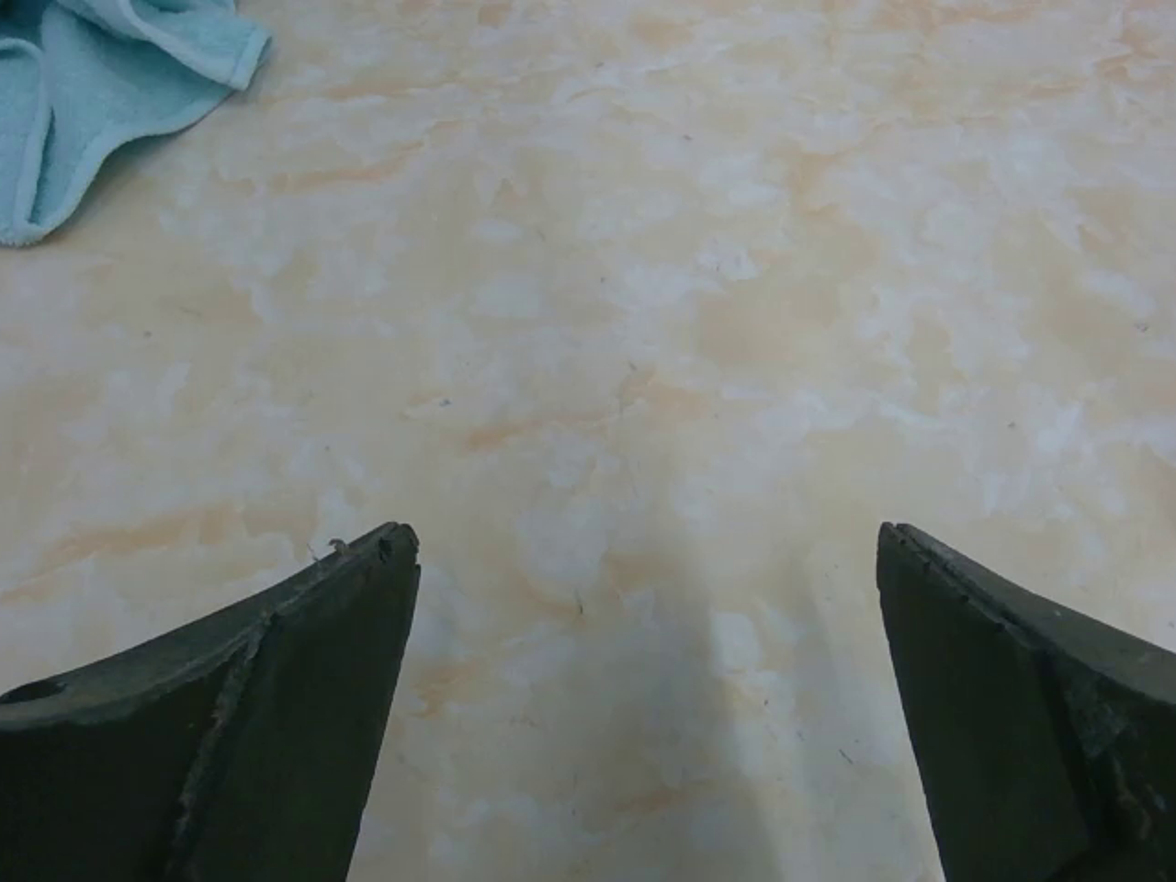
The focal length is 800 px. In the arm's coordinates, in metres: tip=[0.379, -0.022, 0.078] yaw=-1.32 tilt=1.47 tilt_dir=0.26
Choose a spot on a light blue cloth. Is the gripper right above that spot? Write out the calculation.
Light blue cloth: at (4, 87)
Spot straight below the gripper: (652, 656)
Offset right in the image ≈ -0.247 m
Offset up in the image ≈ 0.212 m
Image right, in the arm's axes = (cos(yaw), sin(yaw)) = (cos(-1.32), sin(-1.32)) = (0.248, -0.969)
Image up, in the arm's axes = (-sin(yaw), cos(yaw)) = (0.969, 0.248)
Move = offset right × image right + offset up × image up = -0.247 × (0.248, -0.969) + 0.212 × (0.969, 0.248) = (0.144, 0.292) m
Goal = tip + move = (0.379, -0.022) + (0.144, 0.292) = (0.523, 0.270) m
Length of the move = √(0.144² + 0.292²) = 0.326 m
Lined up (within 0.02 m)? 0.326 ≥ 0.02, so no
